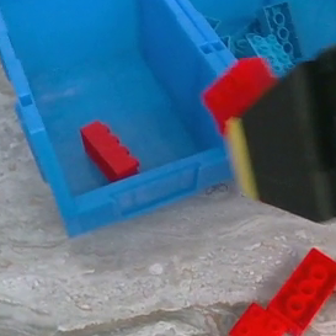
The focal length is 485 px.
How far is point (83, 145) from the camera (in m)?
0.461
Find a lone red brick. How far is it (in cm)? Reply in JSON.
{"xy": [110, 152], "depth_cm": 41.5}
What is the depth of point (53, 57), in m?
0.506
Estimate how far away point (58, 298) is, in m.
0.372
